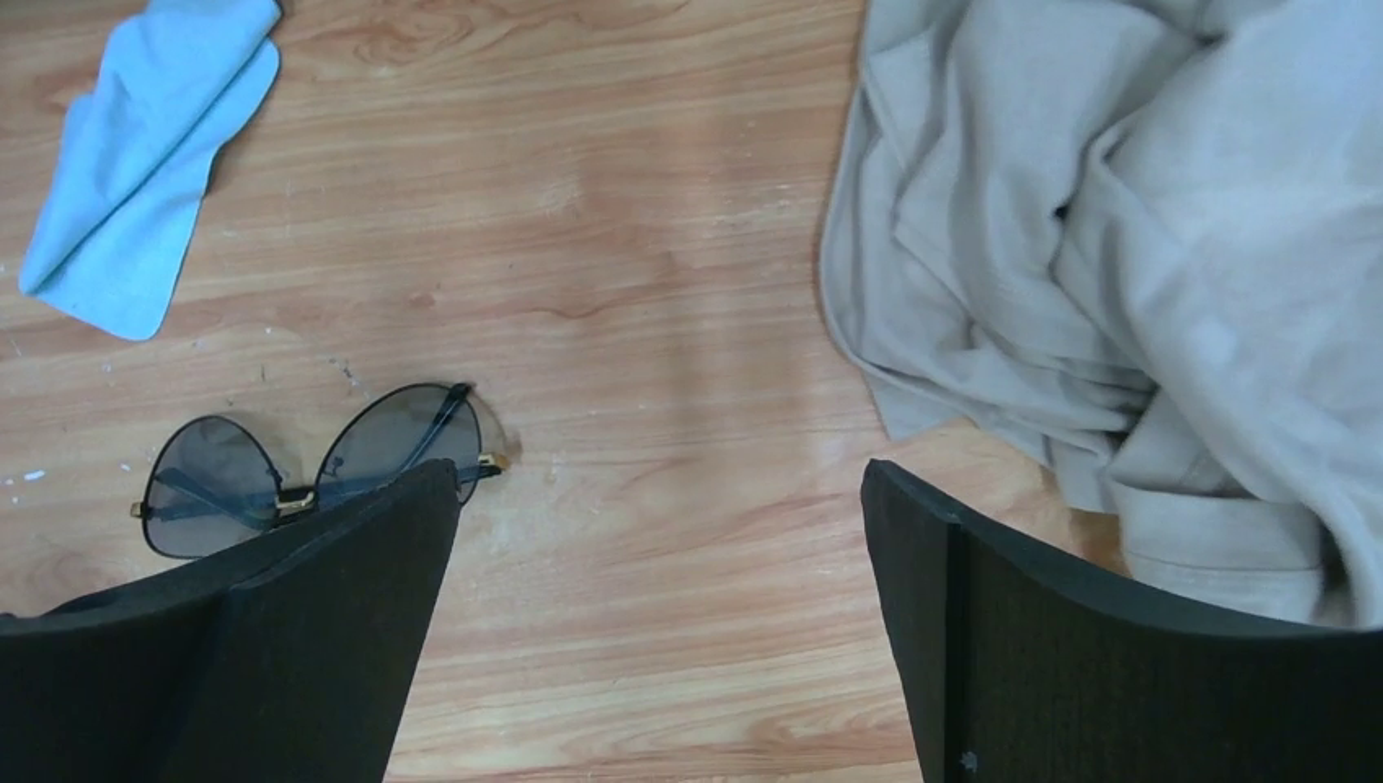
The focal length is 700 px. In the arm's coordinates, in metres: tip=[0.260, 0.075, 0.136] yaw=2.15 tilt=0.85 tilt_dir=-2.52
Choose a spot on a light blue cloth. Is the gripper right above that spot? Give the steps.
Light blue cloth: at (189, 64)
Where the gripper would land: (686, 432)
Gap right in the picture ≈ -0.187 m
Gap up in the picture ≈ 0.140 m
Picture right, in the arm's axes = (cos(yaw), sin(yaw)) = (cos(2.15), sin(2.15)) = (-0.547, 0.837)
Picture up, in the arm's axes = (-sin(yaw), cos(yaw)) = (-0.837, -0.547)
Move = gap right × picture right + gap up × picture up = -0.187 × (-0.547, 0.837) + 0.140 × (-0.837, -0.547) = (-0.015, -0.233) m
New position = tip + move = (0.260, 0.075) + (-0.015, -0.233) = (0.245, -0.158) m
Distance to move = √((-0.015)² + (-0.233)²) = 0.233 m
Lined up (within 0.02 m)? 0.233 ≥ 0.02, so no
